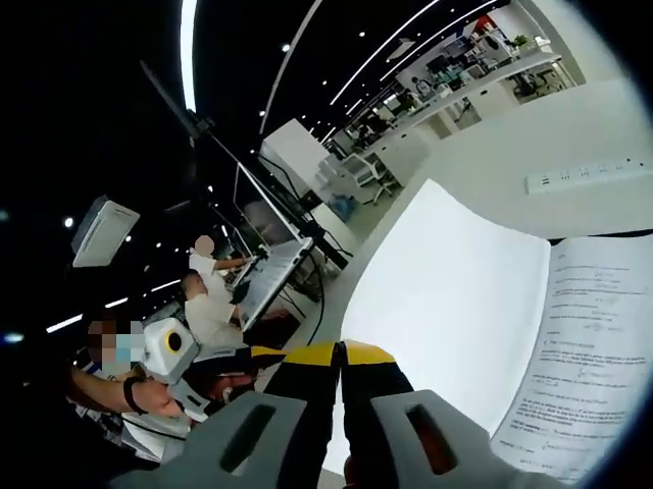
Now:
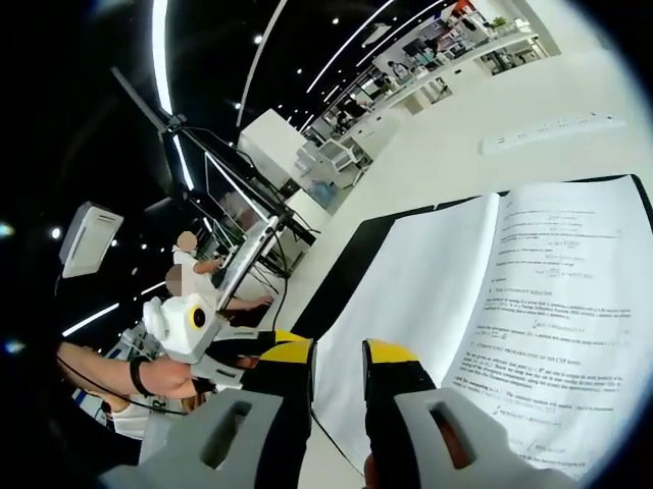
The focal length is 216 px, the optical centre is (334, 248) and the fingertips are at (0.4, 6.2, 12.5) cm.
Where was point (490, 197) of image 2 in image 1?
[542, 245]
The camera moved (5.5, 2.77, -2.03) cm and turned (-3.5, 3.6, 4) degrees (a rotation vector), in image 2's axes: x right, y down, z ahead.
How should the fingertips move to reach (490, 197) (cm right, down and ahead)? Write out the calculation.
Match in image 1: (542, 245)
Lens distortion: too large to triangulate
Depth by eye: about 19.3 cm
Right of the camera: about 17.6 cm
Down from the camera: about -5.9 cm
From the fingertips = (right, down, depth) - fingertips = (17.6, -5.9, 19.3) - (0.4, 6.2, 12.5) = (17.2, -12.1, 6.8) cm
Would closing now pinch that exact spot? no
